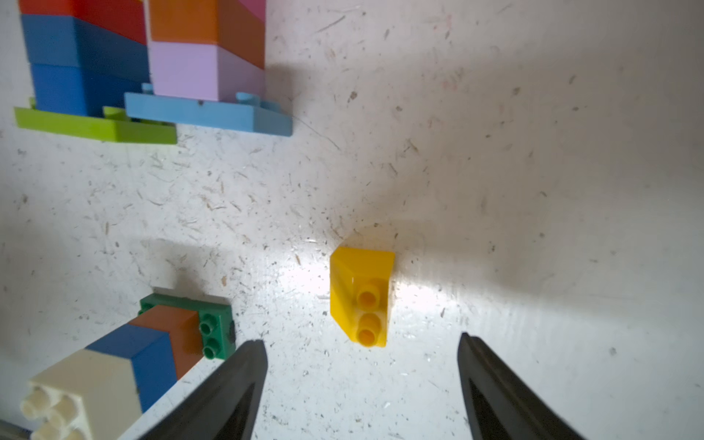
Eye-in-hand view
Operator: Tell me the distance from the viewpoint to the surface at (286, 109). (in inches) Round it. Leave out the unit.
Robot: 5
Operator: Relative to the camera, is the surface at (163, 190) nearer than the surface at (576, 90)? Yes or no?
Robot: no
Operator: Estimate the camera's range to the surface at (637, 92). (in inches) Round it. Leave out the unit.
Robot: 4
Operator: What is the depth value of the surface at (289, 128)? (in inches) Round it. Leave out the unit.
Robot: 5
